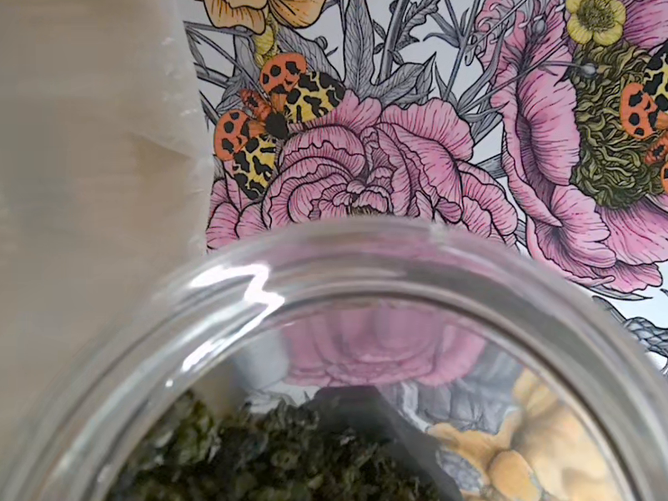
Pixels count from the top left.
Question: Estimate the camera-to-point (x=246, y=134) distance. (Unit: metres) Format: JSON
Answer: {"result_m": 0.633}

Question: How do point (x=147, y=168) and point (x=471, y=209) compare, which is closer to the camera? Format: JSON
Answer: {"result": "point (x=147, y=168)"}

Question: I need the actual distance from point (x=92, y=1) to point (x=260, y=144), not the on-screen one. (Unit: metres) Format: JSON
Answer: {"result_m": 0.446}

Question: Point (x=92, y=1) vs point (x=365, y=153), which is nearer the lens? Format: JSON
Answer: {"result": "point (x=92, y=1)"}

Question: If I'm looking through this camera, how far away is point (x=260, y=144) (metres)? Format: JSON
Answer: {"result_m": 0.633}

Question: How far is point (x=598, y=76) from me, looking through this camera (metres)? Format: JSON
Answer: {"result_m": 0.556}

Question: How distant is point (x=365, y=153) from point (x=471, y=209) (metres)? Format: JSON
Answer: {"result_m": 0.129}

